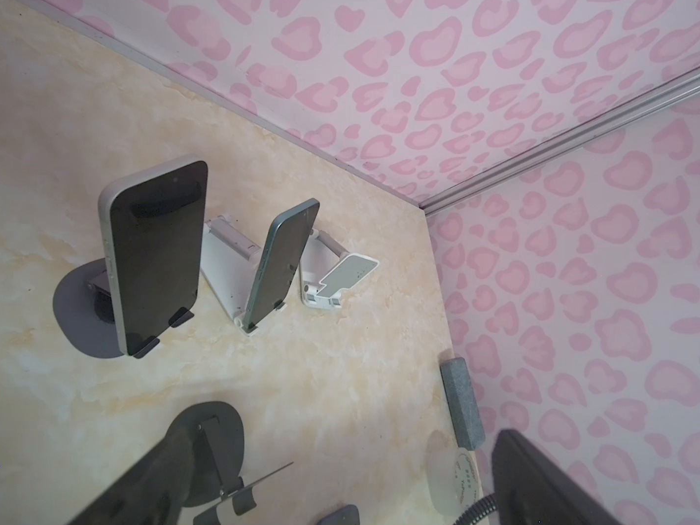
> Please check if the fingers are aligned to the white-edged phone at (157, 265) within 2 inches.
No
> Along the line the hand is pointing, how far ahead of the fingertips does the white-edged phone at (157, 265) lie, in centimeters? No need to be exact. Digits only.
14
